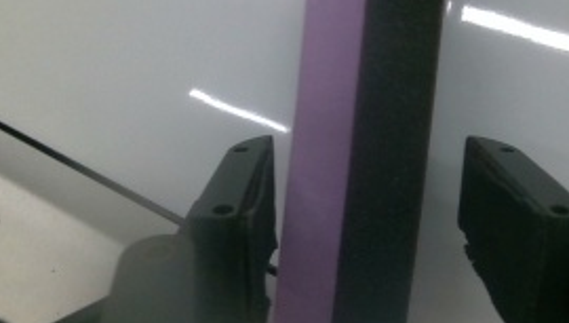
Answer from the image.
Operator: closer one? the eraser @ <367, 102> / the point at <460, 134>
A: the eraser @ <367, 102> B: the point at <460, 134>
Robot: A: the eraser @ <367, 102>
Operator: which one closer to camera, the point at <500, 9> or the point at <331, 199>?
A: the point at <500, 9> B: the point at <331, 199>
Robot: B: the point at <331, 199>
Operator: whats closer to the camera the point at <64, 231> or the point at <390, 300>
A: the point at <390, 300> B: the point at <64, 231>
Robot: A: the point at <390, 300>
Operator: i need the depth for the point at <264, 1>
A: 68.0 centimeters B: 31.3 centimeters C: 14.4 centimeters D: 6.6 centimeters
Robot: C: 14.4 centimeters
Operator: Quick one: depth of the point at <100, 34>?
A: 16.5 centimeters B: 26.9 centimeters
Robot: A: 16.5 centimeters
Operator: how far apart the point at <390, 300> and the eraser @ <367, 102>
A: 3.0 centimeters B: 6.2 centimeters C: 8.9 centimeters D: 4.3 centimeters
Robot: D: 4.3 centimeters
